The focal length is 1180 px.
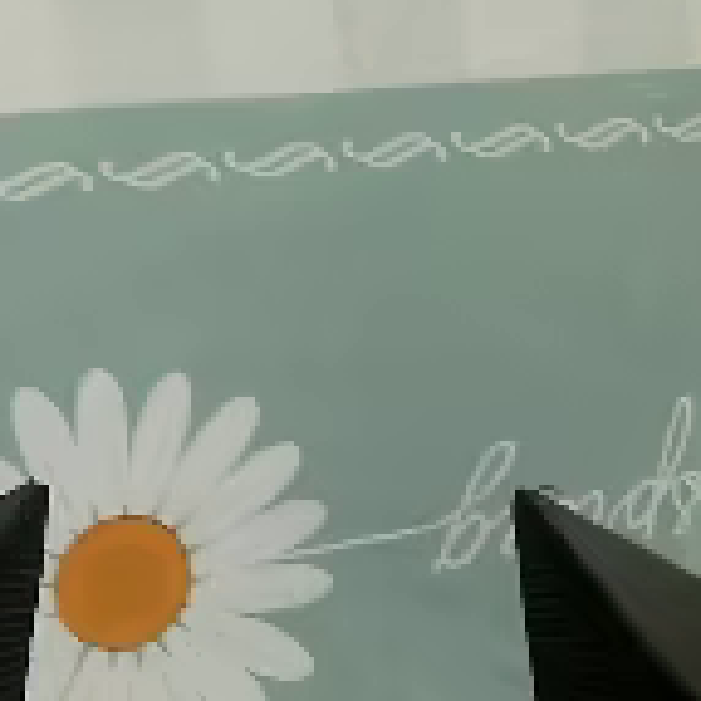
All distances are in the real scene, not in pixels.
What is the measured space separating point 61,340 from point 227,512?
0.067 m

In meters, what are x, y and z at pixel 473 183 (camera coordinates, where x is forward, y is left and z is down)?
(0.352, -0.036, -0.050)

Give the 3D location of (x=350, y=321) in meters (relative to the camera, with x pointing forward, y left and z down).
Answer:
(0.341, 0.000, -0.008)

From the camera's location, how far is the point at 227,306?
327mm

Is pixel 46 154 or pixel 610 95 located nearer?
pixel 46 154

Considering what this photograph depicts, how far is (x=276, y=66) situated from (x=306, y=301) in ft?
0.218

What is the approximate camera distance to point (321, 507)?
34.0 cm

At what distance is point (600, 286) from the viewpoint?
0.370 meters

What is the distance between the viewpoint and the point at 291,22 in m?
0.329

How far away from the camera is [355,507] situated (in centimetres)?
34.4

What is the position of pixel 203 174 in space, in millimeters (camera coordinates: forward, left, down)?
(323, 40, -49)

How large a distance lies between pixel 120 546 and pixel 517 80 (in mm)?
179

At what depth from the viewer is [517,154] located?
357 millimetres

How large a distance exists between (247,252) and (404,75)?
7.0 cm

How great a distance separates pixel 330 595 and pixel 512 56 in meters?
0.169

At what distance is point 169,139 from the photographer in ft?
1.046

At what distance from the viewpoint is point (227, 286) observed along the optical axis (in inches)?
12.86

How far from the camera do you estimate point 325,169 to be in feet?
1.100

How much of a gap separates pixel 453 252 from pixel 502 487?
0.240 ft
